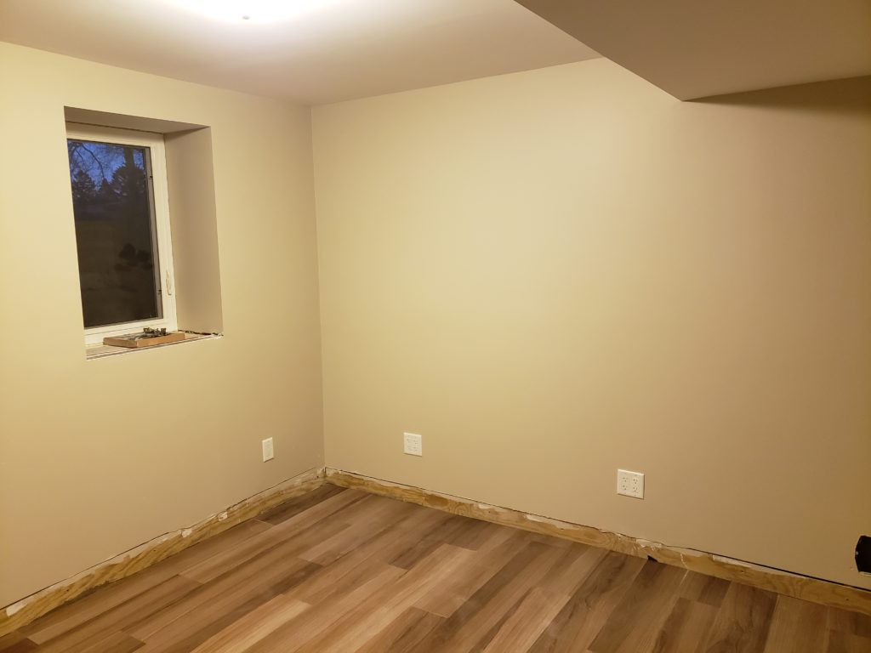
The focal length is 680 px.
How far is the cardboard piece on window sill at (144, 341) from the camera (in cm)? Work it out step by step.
Edge pixels: (103, 343), (186, 338)
Actual size ≈ 35.2 cm
Size in the image = √((186 - 103)² + (343 - 338)²) = 83 px
Depth = focal length × actual size / size in the image = 680 × 35.2 / 83 = 288.4 cm
